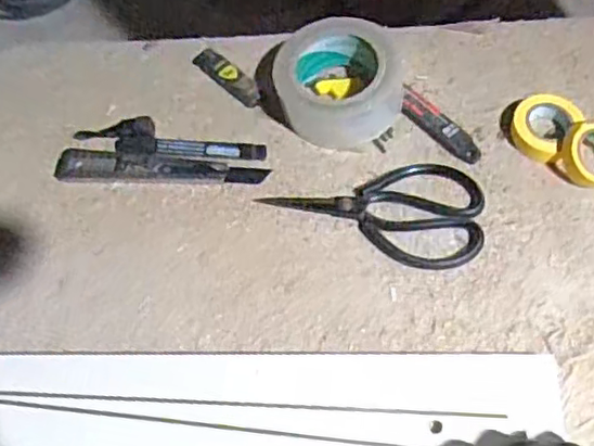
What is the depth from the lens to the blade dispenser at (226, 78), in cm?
63.9
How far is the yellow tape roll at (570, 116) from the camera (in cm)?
60.9
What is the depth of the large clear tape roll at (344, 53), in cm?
61.5
